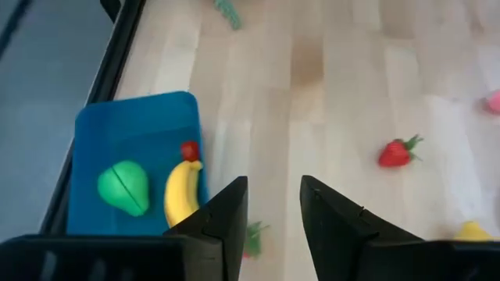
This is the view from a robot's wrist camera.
Which way is the banana at (181, 205), left or right of the gripper jaws? Tell me briefly.
Left, that's it.
I wonder which is closer to the gripper fingertips, the strawberry at (396, 156) or the green pear. Tell me briefly.
Looks like the green pear.
I'd like to know the vertical offset, gripper frame, from my fingers' line to the banana at (181, 205). Tell me briefly.
9.1cm down in the wrist view.
Where along the depth axis is the banana at (181, 205), counting from the camera? Tell me briefly.
About 25.5cm from the camera.
